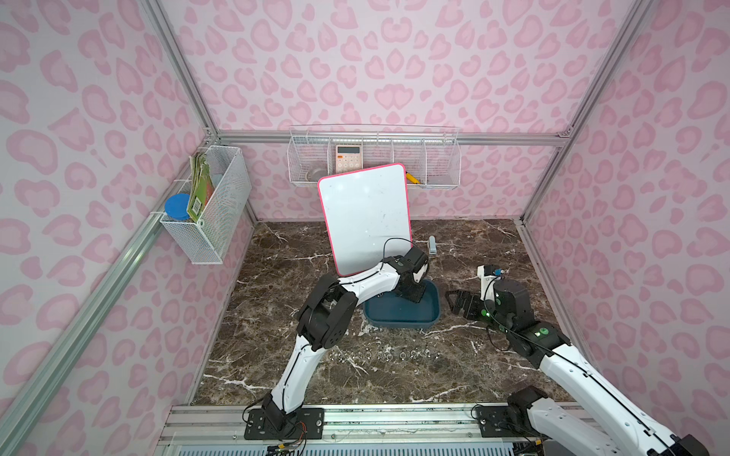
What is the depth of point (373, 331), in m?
0.92
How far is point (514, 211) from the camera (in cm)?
125.0
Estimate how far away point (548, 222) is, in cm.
113.3
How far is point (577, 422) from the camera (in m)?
0.56
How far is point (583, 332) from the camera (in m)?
0.96
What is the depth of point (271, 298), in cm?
99.5
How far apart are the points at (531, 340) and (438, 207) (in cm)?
76.9
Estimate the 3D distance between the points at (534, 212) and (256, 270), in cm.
116.2
